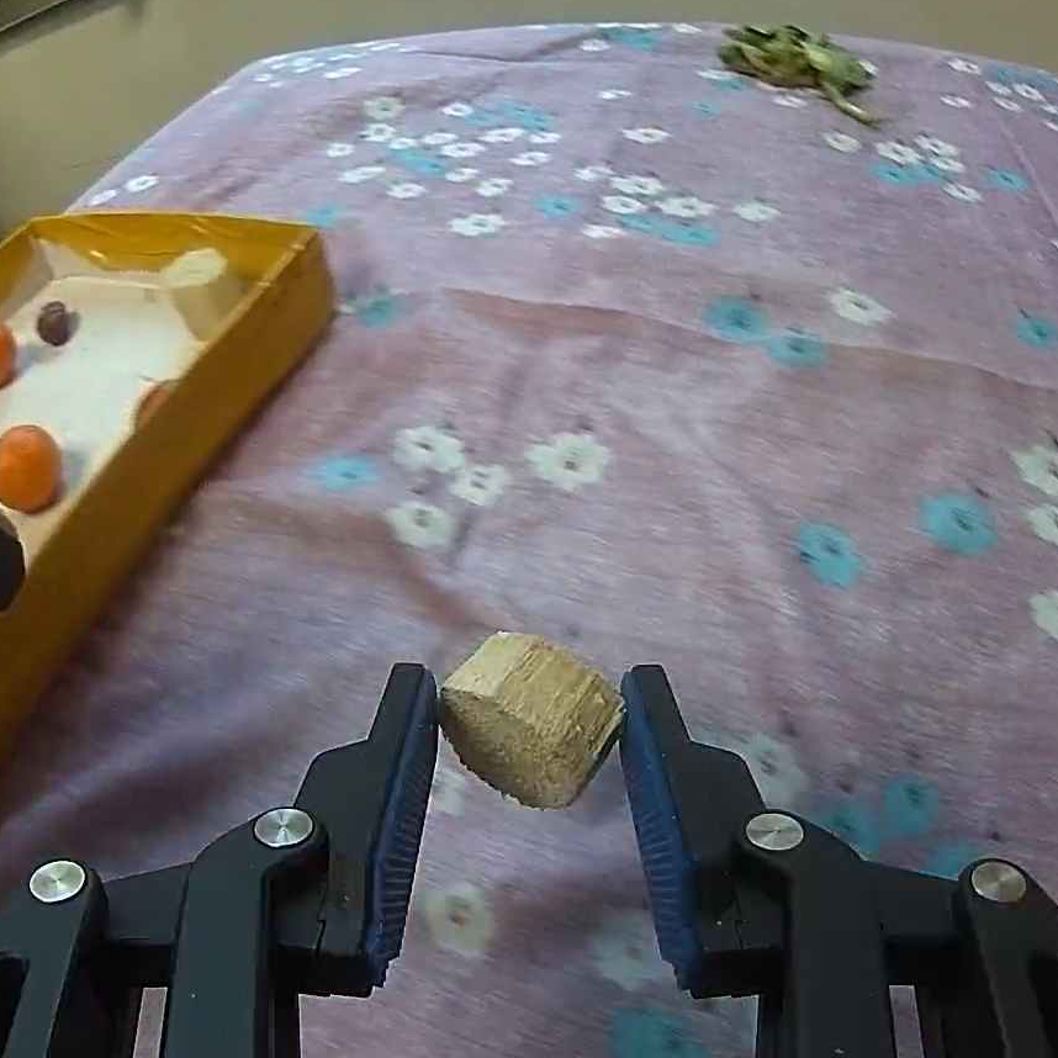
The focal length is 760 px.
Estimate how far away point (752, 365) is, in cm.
26.0
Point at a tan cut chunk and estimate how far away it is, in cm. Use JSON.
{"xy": [533, 733], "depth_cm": 10.6}
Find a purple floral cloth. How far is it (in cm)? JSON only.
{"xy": [771, 432], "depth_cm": 23.9}
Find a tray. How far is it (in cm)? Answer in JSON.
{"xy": [268, 345], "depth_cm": 27.8}
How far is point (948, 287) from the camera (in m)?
0.28
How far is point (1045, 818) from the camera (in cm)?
14.6
